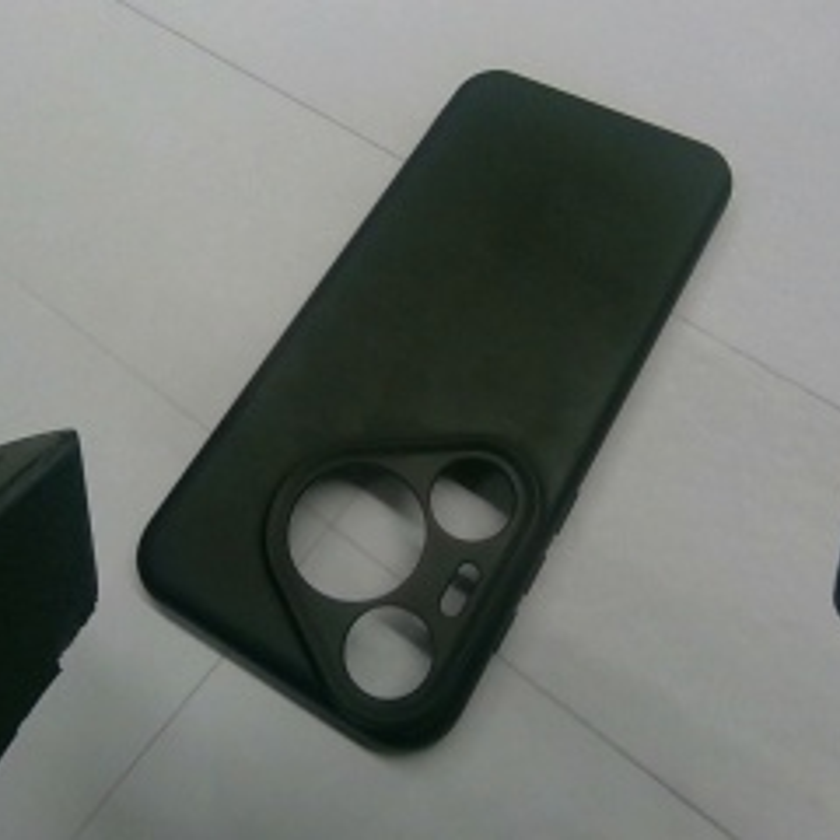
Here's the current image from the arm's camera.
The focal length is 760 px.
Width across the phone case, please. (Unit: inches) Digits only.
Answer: 3.0
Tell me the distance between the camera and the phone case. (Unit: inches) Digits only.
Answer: 7.0
